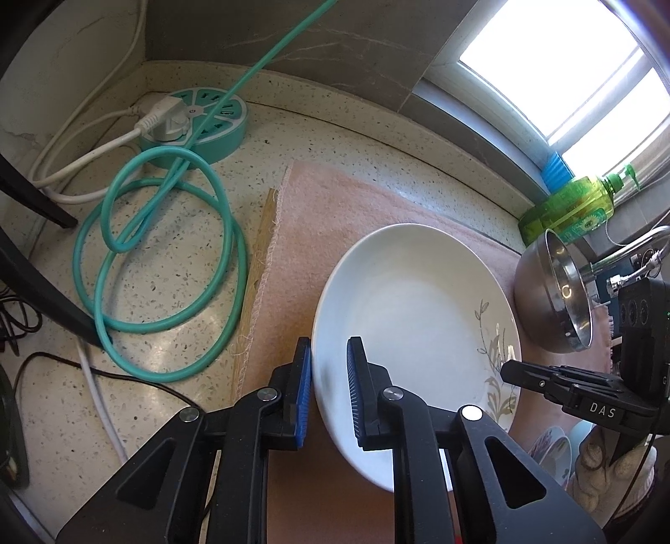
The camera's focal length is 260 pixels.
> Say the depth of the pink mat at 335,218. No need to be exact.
183 mm
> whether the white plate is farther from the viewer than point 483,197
no
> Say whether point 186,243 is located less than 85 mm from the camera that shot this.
no
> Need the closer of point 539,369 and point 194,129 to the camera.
point 539,369
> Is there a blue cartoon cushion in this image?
no
